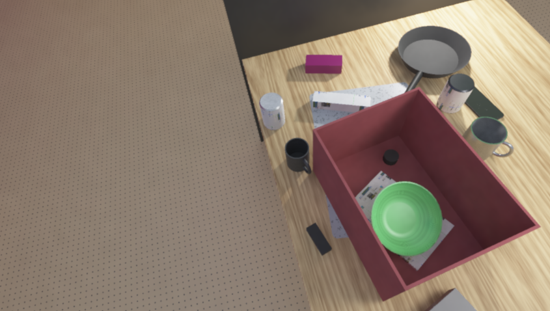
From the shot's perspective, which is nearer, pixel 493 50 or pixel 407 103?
pixel 407 103

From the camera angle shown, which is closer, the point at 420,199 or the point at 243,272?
the point at 420,199

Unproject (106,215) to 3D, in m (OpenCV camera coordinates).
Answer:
(-0.871, 0.307, 1.645)

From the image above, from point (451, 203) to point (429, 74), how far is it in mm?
448

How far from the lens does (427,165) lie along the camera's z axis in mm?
908

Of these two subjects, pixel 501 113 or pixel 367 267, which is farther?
pixel 501 113

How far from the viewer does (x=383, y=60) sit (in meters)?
1.17

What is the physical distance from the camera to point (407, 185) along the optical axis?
83.4 centimetres

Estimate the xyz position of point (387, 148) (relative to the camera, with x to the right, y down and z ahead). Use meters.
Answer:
(0.347, -0.021, 0.983)

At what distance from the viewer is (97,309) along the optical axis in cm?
142.1

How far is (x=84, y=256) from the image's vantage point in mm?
1549

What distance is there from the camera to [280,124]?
3.435 ft

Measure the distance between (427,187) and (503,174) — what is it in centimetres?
22.0

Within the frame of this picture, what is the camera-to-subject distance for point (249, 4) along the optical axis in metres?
1.05

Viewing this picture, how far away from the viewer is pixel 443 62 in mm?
1126

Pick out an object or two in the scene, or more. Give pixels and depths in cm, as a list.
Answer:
- bowl (407, 218): 84.4 cm
- phone (482, 105): 101.8 cm
- cap (390, 157): 94.2 cm
- box (340, 101): 104.6 cm

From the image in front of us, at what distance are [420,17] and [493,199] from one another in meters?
0.85

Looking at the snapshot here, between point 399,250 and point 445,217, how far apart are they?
0.17 metres
